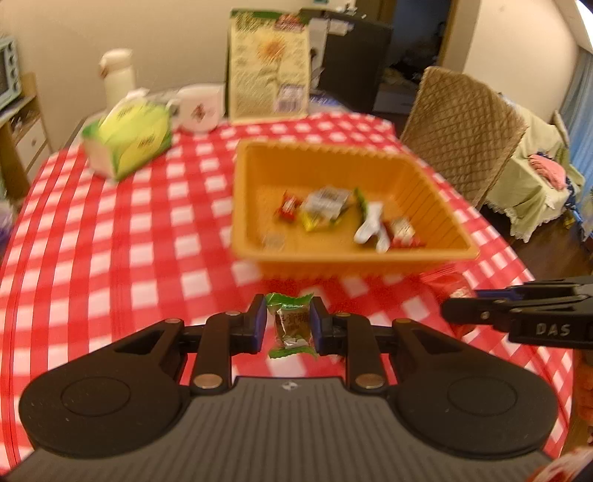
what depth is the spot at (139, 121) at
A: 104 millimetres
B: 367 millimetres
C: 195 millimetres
B

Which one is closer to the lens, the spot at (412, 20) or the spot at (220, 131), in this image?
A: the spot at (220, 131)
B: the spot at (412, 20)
A

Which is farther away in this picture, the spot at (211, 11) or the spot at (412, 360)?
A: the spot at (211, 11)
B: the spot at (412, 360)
A

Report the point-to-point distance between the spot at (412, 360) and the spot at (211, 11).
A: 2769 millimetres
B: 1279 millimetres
B

